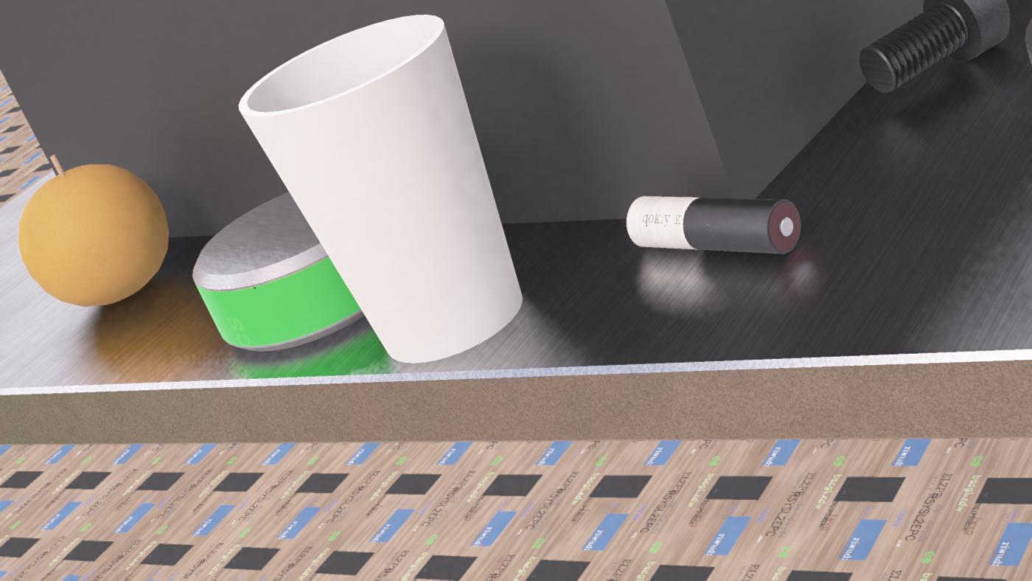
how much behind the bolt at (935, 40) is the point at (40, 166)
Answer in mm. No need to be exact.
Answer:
Around 3609 millimeters
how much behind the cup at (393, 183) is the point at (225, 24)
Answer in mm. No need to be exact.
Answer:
Around 159 millimeters
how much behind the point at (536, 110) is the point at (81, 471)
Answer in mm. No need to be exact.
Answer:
Around 1930 millimeters
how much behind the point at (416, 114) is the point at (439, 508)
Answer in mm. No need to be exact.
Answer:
Around 1533 millimeters
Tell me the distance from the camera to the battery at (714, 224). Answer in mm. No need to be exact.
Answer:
Around 607 millimeters
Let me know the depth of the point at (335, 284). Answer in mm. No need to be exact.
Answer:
Around 674 millimeters
